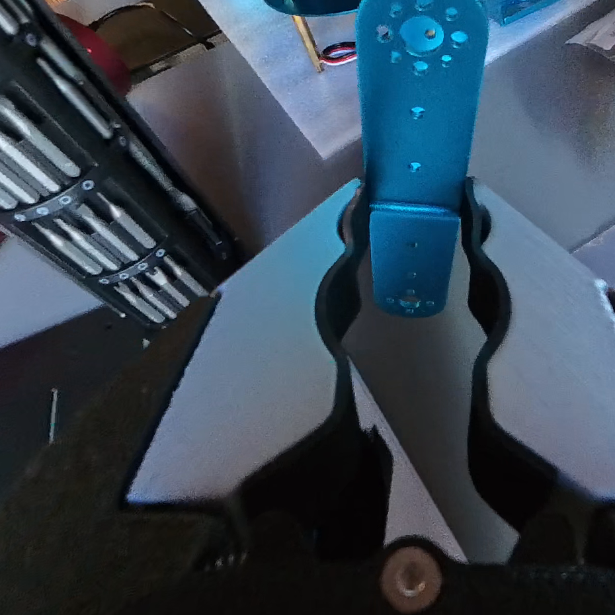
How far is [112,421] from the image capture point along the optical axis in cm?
8.1

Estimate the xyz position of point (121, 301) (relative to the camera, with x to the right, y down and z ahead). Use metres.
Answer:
(-0.063, -0.005, 0.215)

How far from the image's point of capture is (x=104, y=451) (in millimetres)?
77

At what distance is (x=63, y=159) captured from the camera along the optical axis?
161 mm

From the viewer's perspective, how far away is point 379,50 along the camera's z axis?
3.73 inches

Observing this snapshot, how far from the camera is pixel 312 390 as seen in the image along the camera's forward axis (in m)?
0.079

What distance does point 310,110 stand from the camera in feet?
0.939

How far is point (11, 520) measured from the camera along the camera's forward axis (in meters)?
0.073

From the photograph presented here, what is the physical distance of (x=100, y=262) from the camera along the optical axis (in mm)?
194

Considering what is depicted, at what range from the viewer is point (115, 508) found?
2.80 inches
